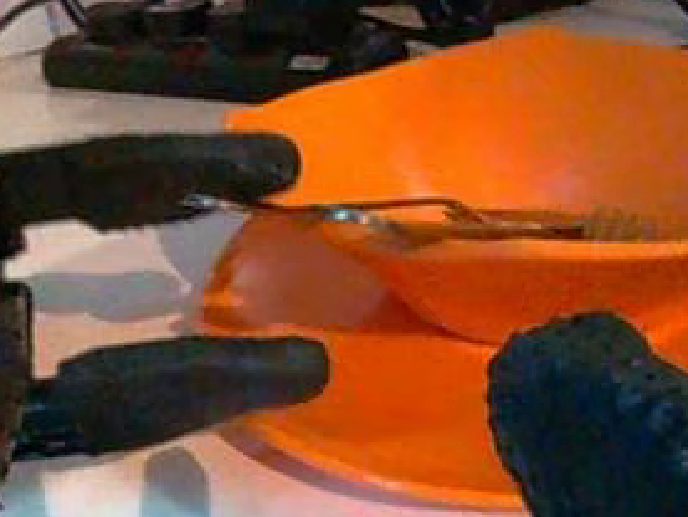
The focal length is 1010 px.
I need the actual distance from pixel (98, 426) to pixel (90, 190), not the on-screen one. Estimated: 7.2 centimetres.
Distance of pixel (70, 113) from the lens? Roughly 61.5 centimetres from the viewpoint.
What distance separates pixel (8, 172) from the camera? About 25.2 centimetres.
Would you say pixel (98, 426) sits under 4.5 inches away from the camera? No
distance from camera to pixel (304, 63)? I'd say 56.9 centimetres.
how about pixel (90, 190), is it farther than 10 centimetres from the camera Yes
